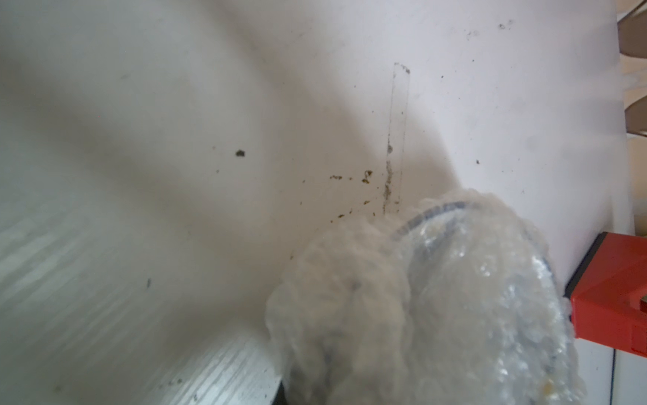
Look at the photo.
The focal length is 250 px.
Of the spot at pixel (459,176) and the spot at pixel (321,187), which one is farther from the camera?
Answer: The spot at pixel (459,176)
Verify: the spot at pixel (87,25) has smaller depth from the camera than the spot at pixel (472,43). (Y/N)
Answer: Y
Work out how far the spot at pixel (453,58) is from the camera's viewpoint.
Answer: 0.149 m
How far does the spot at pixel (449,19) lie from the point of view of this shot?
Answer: 0.145 m
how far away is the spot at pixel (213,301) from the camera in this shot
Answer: 0.094 m
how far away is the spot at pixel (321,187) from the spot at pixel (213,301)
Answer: 0.059 m
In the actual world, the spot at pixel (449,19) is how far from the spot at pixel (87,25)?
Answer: 0.170 m
